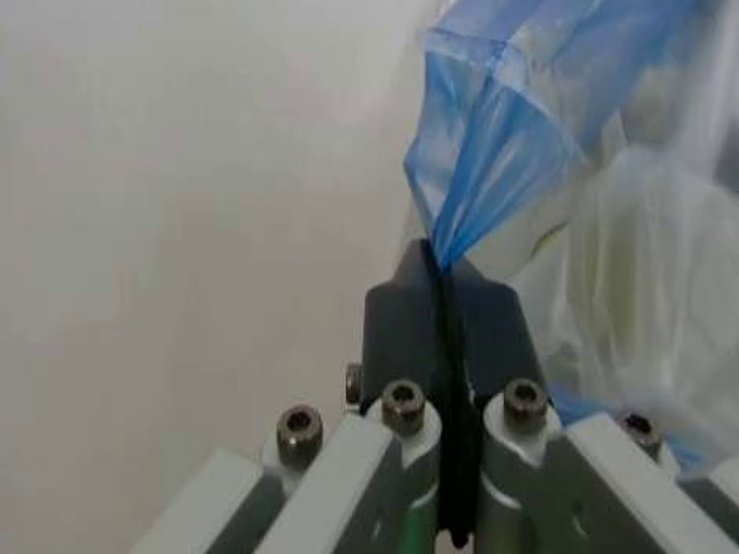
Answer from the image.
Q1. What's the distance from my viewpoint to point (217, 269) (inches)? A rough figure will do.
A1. 16 in

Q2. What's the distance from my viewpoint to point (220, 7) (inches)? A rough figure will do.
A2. 13 in

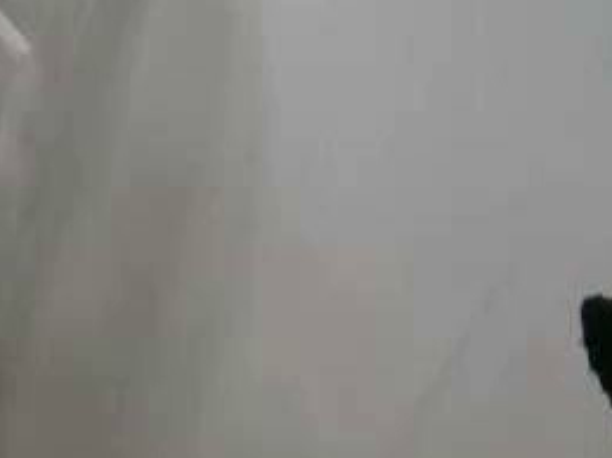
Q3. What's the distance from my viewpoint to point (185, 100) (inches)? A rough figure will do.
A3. 16 in

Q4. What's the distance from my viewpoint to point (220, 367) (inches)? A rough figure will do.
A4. 17 in

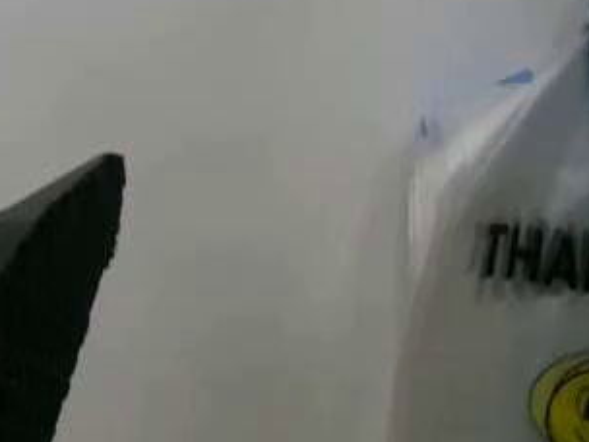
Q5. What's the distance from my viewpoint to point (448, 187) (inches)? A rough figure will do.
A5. 16 in

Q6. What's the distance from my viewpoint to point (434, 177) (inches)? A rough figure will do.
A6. 16 in

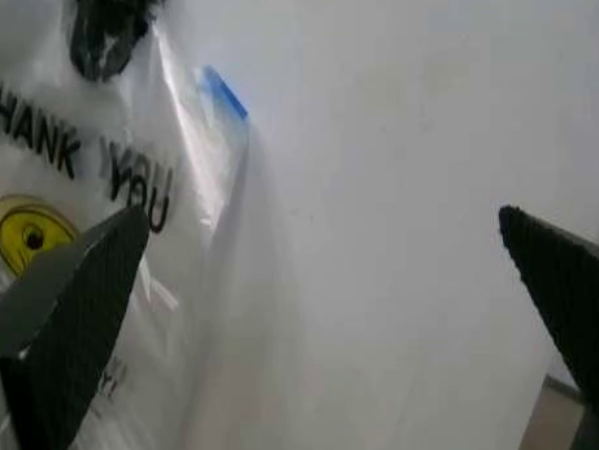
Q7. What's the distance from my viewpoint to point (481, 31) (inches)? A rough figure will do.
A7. 16 in

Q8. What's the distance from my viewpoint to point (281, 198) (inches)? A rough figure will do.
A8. 17 in

